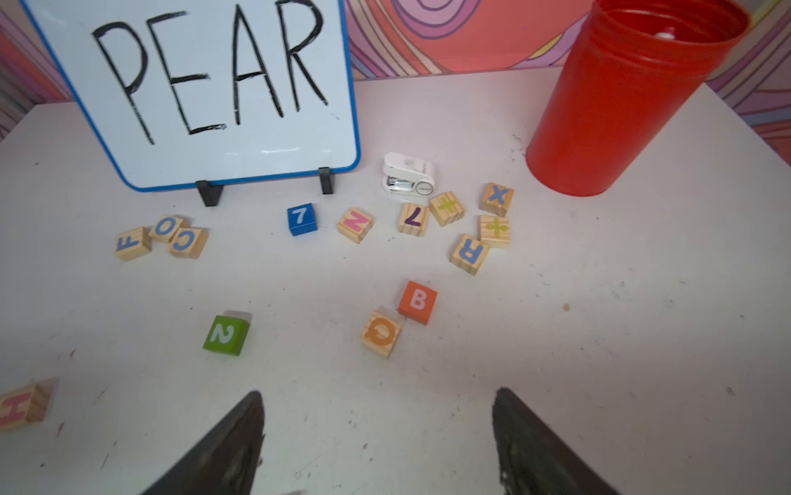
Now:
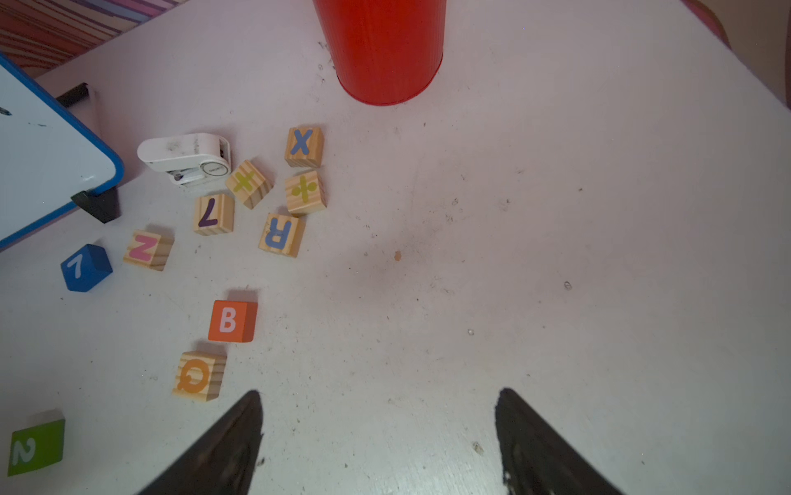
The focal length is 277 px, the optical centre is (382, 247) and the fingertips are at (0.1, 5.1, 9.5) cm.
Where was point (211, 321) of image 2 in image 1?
[403, 295]
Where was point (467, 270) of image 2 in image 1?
[631, 342]
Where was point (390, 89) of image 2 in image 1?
[572, 185]
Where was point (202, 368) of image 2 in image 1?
[390, 329]
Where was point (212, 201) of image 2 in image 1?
[418, 209]
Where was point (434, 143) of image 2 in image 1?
[604, 234]
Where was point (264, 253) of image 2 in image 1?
[447, 262]
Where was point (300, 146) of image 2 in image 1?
[496, 197]
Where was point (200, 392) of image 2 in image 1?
[384, 346]
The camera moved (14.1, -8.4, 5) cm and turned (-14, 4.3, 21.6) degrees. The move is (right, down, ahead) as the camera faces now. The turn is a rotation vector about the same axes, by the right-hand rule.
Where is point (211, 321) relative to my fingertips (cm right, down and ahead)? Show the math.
In image 1: (403, 295)
Lens distortion: small
Corrected for the turn = (403, 295) rotated by (14, -4.3, -21.6) degrees = (386, 221)
Parallax in x = 386 − 211 = 175 px
Pixels from centre = 386 − 382 = 4 px
Depth = (focal length × move right − pixels from centre × move ahead) ÷ parallax = (277 × 14.1 − 4 × 5) ÷ 175 = (3905.7 − 20) ÷ 175 = 3885.7 ÷ 175 = 22.2 cm
Right of the camera ≈ -13.7 cm
Down from the camera ≈ 5.5 cm
From the fingertips = (right, down, depth) − fingertips = (-13.7, 5.5, 22.2) − (0.1, 5.1, 9.5) = (-13.8, 0.4, 12.7) cm
If I closed now, would that point be between the fingertips? no
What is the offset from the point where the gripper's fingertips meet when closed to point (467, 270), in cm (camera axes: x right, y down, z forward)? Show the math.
In image 1: (631, 342)
Lens distortion: small
Corrected for the turn = (631, 342) rotated by (14, -4.3, -21.6) degrees = (597, 183)
Parallax in x = 597 − 467 = 130 px
Pixels from centre = 597 − 382 = 215 px
Depth = (focal length × move right − pixels from centre × move ahead) ÷ parallax = (277 × 14.1 − 215 × 5) ÷ 130 = (3905.7 − 1075) ÷ 130 = 2830.7 ÷ 130 = 21.8 cm
Right of the camera = (x − centre x) × depth ÷ focal length = (467 − 382) × 21.8 ÷ 277 = 6.7 cm
Down from the camera = (y − centre y) × depth ÷ focal length = (270 − 247) × 21.8 ÷ 277 = 1.8 cm
From the fingertips = (right, down, depth) − fingertips = (6.7, 1.8, 21.8) − (0.1, 5.1, 9.5) = (6.6, -3.3, 12.3) cm
If I closed now, would that point be between the fingertips? no
